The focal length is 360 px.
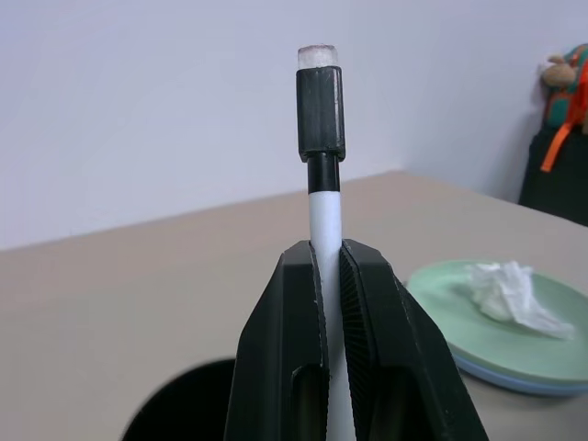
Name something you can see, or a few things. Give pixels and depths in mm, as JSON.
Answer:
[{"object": "black-capped marker", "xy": [322, 110], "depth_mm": 102}, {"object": "mint green plate", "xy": [441, 293], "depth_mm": 383}, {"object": "crumpled white tissue", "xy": [504, 289], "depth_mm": 326}]

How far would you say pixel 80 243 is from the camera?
20.85 inches

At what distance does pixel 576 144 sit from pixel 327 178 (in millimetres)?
1054

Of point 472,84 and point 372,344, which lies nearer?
point 372,344

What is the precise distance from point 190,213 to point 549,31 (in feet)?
3.11

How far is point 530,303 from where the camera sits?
12.79 inches

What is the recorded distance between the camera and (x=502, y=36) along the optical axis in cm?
81.6

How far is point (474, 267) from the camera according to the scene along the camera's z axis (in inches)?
13.69

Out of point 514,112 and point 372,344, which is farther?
point 514,112

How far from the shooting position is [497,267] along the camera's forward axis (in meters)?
0.34

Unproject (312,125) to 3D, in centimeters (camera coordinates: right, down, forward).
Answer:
(0.5, -2.8, 10.2)

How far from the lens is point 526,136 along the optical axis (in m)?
0.97

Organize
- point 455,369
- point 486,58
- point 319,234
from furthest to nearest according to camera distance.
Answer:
point 486,58 → point 319,234 → point 455,369

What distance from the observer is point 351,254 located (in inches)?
3.39

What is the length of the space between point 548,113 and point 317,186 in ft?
3.63

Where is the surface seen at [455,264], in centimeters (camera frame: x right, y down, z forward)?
(17.8, 4.6, 39.9)

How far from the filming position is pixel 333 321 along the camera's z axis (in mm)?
91

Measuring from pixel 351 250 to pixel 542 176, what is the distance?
1.09m
